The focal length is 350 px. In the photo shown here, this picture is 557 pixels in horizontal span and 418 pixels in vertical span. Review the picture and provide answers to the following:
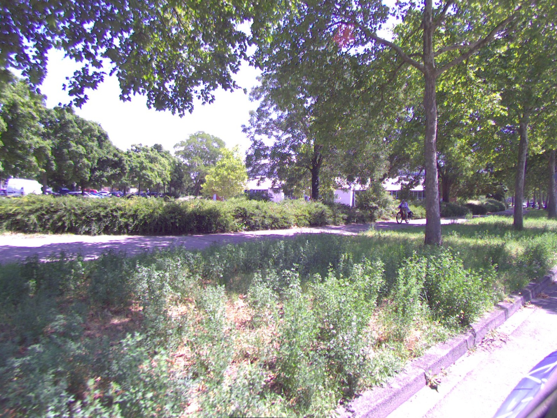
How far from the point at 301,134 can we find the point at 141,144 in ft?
170

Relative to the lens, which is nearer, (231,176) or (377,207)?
(377,207)

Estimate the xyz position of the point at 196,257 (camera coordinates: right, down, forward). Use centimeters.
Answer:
(-177, 100, 733)

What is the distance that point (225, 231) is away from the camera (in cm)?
1395

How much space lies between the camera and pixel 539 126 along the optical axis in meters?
21.5

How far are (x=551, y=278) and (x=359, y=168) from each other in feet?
48.3

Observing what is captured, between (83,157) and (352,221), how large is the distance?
83.8 ft

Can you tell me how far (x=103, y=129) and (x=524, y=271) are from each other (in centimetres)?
4224

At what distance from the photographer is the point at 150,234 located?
40.4ft

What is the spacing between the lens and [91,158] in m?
32.7

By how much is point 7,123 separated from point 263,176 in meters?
18.2

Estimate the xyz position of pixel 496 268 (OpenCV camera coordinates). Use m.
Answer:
(4.45, 1.16, 7.35)

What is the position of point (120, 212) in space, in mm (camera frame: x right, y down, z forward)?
(-5585, 131, 11896)

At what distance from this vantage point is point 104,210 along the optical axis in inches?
473

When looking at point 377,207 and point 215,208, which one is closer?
point 215,208

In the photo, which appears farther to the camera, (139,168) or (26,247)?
(139,168)

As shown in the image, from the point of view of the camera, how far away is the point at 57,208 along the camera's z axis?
11.7 metres

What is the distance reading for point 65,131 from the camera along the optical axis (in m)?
29.8

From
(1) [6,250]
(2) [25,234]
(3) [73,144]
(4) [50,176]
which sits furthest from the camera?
(4) [50,176]

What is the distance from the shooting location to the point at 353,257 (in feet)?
22.3

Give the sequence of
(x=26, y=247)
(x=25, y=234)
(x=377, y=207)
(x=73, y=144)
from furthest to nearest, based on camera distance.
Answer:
(x=73, y=144) → (x=377, y=207) → (x=25, y=234) → (x=26, y=247)

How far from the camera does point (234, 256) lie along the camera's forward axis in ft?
20.9

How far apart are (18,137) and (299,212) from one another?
64.8 feet
